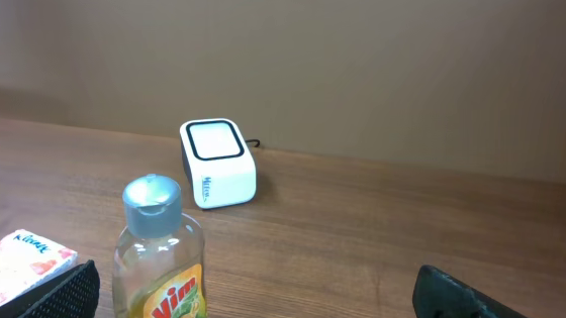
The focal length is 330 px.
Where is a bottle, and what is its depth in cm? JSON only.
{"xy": [157, 279], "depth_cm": 18.8}
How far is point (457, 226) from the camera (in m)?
0.442
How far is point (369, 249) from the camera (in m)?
0.391
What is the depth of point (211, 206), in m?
0.451
